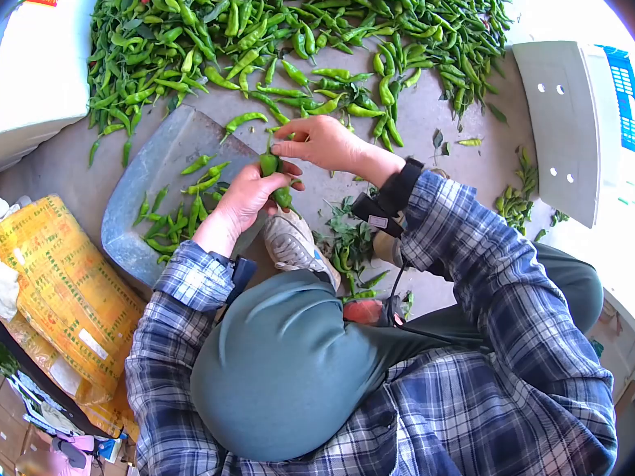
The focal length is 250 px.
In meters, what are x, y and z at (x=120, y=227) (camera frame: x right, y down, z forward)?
(-0.421, -0.026, 0.415)

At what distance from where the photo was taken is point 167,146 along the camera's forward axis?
15.64 inches

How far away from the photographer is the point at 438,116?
466 millimetres

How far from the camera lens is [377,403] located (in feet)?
0.521

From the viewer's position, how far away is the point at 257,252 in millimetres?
501

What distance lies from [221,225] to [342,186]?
0.284m

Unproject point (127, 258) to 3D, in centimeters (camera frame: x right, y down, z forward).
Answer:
(-37.8, 3.8, 39.3)

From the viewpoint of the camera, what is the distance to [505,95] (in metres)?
0.446

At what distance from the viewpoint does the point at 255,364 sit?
0.418 ft

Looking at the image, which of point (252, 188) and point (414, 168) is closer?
point (414, 168)

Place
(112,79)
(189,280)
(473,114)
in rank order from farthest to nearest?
(473,114) → (112,79) → (189,280)

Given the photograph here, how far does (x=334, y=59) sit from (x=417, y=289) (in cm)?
61.0

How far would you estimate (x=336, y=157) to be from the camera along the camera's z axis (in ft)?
0.925

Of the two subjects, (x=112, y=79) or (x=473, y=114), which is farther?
(x=473, y=114)

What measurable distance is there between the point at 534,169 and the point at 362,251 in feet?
2.101

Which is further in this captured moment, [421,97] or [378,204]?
[421,97]

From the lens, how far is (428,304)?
70.6 cm

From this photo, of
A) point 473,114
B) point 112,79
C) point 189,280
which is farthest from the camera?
point 473,114

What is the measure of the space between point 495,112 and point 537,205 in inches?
15.85

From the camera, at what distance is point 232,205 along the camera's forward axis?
301 mm

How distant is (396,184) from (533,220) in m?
0.777

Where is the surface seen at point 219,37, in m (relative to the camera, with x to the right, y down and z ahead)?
(-0.174, -0.373, 0.324)

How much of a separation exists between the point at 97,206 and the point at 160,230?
210mm
